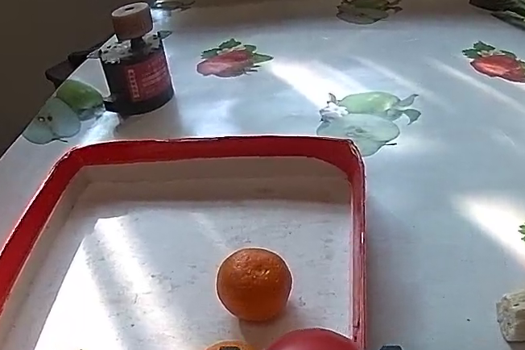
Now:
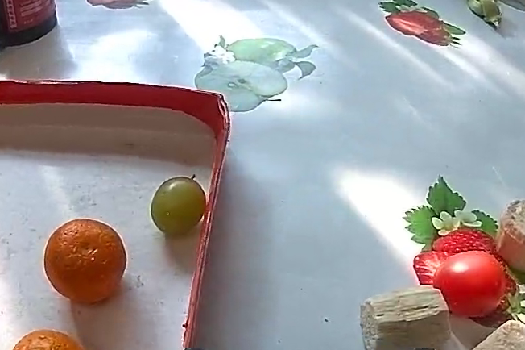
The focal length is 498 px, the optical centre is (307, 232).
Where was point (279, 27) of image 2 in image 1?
[380, 81]
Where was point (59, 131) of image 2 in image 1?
[202, 182]
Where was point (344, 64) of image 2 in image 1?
[442, 108]
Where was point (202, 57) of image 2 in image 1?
[318, 113]
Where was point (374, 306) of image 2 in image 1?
[510, 299]
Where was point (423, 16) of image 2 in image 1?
[503, 58]
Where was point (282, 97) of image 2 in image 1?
[396, 141]
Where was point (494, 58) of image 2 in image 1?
out of view
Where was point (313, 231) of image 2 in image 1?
[445, 248]
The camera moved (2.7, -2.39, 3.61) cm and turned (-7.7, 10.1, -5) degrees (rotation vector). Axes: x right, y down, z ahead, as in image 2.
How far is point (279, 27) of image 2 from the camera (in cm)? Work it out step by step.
Same point in image 1: (380, 81)
Lens distortion: too large to triangulate
Depth by eye ≈ 37.3 cm
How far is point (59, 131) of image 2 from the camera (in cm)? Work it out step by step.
Same point in image 1: (202, 182)
Lens distortion: too large to triangulate
Depth by eye ≈ 26.8 cm
